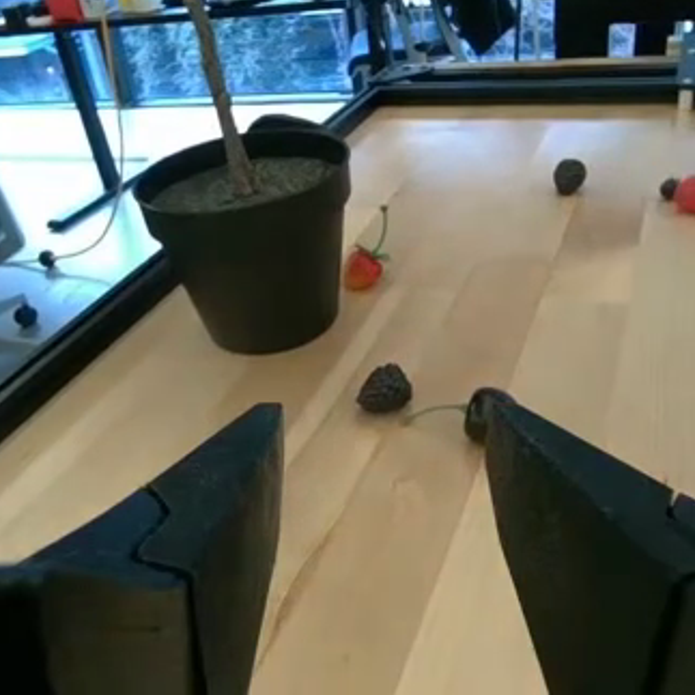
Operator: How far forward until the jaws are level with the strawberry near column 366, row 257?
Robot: Something like 328 mm.
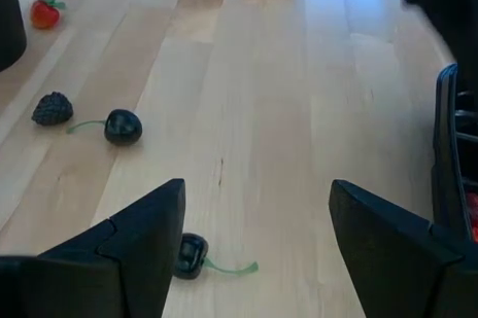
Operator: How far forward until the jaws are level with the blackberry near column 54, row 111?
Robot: Something like 128 mm.
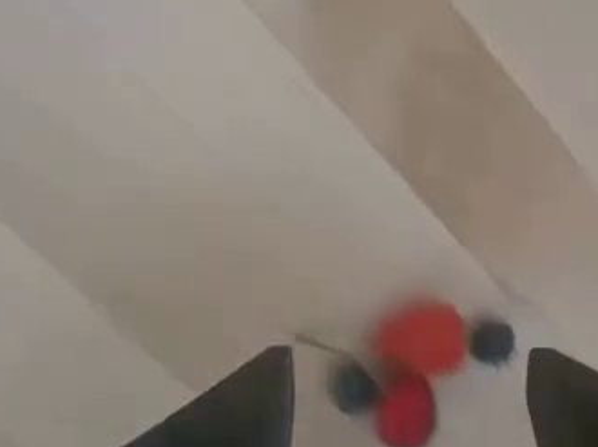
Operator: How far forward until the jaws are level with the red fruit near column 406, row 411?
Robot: Something like 61 mm.
